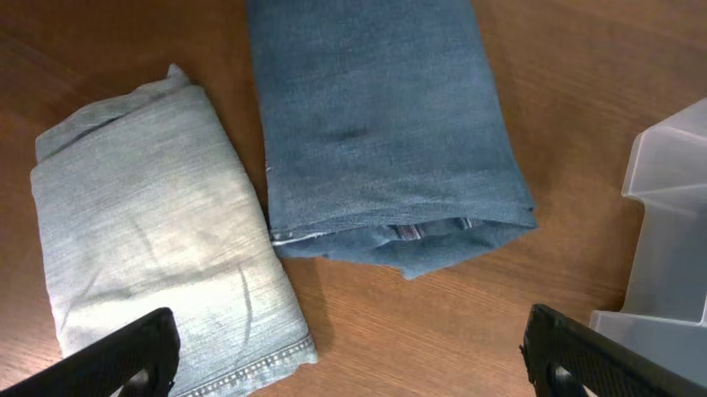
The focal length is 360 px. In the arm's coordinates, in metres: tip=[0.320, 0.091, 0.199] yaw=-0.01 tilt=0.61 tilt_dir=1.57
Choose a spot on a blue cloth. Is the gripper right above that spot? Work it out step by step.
Blue cloth: pixel (399, 193)
Spot straight below the gripper: (354, 278)
Error right in the picture ≈ 0.031 m
Error up in the picture ≈ 0.062 m
Picture right, in the arm's axes = (cos(yaw), sin(yaw)) = (cos(-0.01), sin(-0.01)) = (1.000, -0.010)
Picture up, in the arm's axes = (-sin(yaw), cos(yaw)) = (0.010, 1.000)
Move = error right × picture right + error up × picture up = 0.031 × (1.000, -0.010) + 0.062 × (0.010, 1.000) = (0.032, 0.062) m
Target = tip + move = (0.320, 0.091) + (0.032, 0.062) = (0.352, 0.153) m
Length of the move = √(0.032² + 0.062²) = 0.070 m
Lined up (within 0.02 m)? 0.070 ≥ 0.02, so no
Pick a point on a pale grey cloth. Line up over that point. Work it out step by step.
Pale grey cloth: pixel (156, 243)
Spot straight below the gripper: (354, 278)
Error right in the picture ≈ -0.146 m
Error up in the picture ≈ 0.027 m
Picture right, in the arm's axes = (cos(yaw), sin(yaw)) = (cos(-0.01), sin(-0.01)) = (1.000, -0.010)
Picture up, in the arm's axes = (-sin(yaw), cos(yaw)) = (0.010, 1.000)
Move = error right × picture right + error up × picture up = -0.146 × (1.000, -0.010) + 0.027 × (0.010, 1.000) = (-0.146, 0.028) m
Target = tip + move = (0.320, 0.091) + (-0.146, 0.028) = (0.174, 0.119) m
Length of the move = √((-0.146)² + 0.028²) = 0.149 m
Lined up before moving (within 0.02 m)? 0.149 ≥ 0.02, so no
